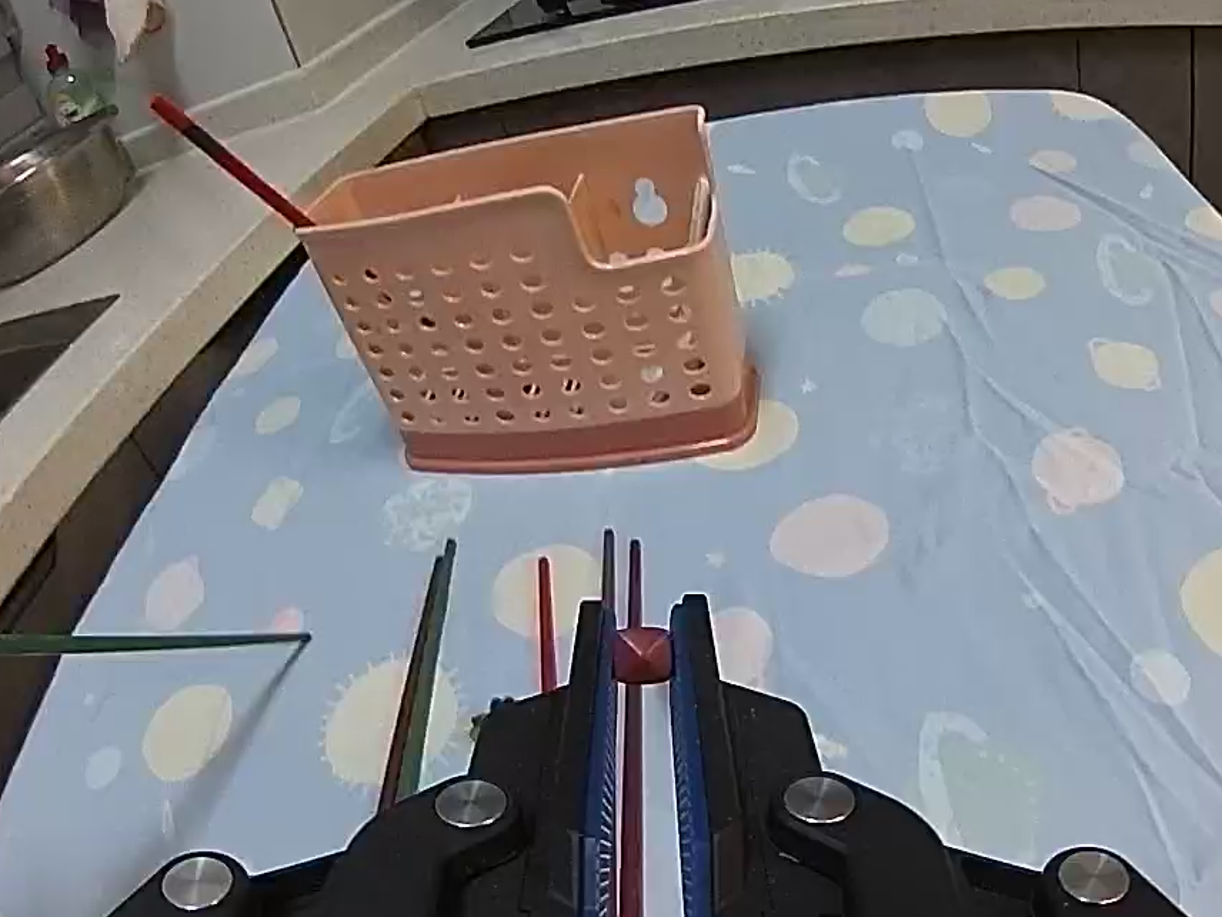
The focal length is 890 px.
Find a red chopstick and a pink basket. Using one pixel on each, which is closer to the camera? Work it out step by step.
Red chopstick: at (184, 124), depth ≈ 33.3 cm
Pink basket: at (534, 299), depth ≈ 37.0 cm
Comparison: 33.3 < 37.0
Closer: red chopstick
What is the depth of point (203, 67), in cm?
92.6
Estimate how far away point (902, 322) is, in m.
0.45
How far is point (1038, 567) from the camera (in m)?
0.32
